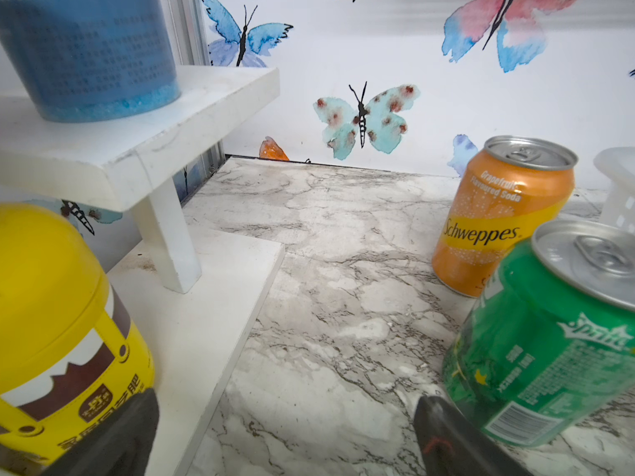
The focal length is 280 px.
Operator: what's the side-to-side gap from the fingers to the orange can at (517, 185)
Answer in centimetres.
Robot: 15 centimetres to the right, approximately.
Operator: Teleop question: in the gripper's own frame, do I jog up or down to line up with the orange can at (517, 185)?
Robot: The gripper should go up.
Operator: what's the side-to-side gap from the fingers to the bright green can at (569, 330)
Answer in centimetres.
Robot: 11 centimetres to the right, approximately.
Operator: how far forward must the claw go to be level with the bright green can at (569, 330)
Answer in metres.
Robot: The bright green can at (569, 330): 0.02 metres.
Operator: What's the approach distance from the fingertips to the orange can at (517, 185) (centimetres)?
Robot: 12 centimetres ahead.
